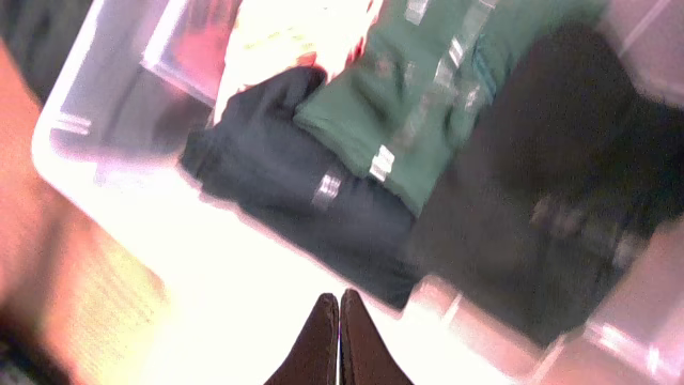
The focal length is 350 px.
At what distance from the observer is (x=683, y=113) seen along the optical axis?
188 millimetres

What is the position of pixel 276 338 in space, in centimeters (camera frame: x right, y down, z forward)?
(-5.8, 13.6, 31.9)

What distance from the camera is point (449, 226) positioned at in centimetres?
21.1

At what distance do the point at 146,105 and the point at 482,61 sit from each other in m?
0.25

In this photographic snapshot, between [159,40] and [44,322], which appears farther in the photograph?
[44,322]

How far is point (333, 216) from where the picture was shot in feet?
0.82

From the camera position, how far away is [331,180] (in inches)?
9.57

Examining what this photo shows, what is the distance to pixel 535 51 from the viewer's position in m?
0.20

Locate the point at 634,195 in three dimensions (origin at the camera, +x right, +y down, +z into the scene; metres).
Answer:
(0.162, 0.002, 0.188)

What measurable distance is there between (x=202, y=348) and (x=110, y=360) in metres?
0.12

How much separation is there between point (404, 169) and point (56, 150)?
0.763 ft

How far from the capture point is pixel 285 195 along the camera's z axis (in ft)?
0.84

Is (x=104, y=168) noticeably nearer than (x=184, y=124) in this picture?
Yes

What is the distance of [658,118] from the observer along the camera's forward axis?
189mm

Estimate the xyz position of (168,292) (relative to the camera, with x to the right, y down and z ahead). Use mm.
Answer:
(-176, 105, 356)

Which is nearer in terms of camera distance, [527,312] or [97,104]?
[527,312]

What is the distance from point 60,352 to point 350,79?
1.457 feet

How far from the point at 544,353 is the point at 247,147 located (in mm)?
269

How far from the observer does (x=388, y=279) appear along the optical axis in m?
0.27

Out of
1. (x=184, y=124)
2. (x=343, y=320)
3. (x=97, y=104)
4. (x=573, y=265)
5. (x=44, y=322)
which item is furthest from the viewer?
(x=44, y=322)

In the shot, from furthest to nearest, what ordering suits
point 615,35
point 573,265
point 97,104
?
point 97,104 > point 615,35 > point 573,265

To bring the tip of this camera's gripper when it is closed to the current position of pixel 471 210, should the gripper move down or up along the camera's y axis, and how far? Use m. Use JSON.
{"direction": "up", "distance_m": 0.023}

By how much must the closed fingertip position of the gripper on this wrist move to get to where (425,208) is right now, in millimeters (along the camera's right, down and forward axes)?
(54, -24, 119)

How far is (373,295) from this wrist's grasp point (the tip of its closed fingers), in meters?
0.19

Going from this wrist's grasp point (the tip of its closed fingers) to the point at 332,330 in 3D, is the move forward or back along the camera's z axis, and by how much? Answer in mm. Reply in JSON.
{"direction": "back", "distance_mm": 24}

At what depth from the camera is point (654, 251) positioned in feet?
0.79

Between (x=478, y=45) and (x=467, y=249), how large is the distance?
0.433 ft
